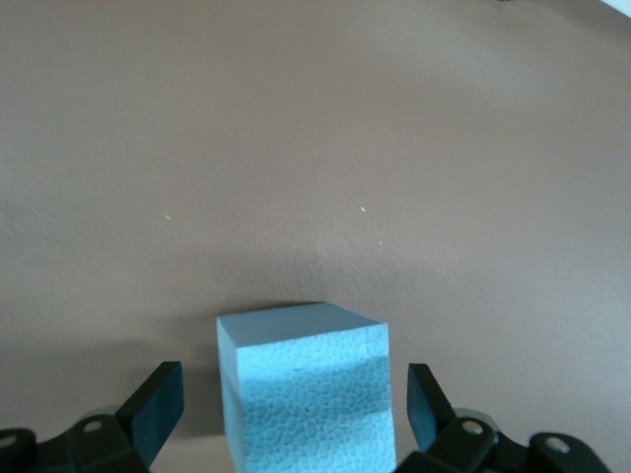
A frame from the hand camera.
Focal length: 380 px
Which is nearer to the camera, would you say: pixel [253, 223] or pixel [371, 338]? Pixel [371, 338]
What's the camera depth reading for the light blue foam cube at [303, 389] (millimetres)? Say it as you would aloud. One hundred thirty-six millimetres
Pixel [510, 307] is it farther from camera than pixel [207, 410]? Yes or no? Yes
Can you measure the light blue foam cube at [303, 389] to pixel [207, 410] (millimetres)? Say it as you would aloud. Seventy-four millimetres
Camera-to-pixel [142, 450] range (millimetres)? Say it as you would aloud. One hundred seventeen millimetres
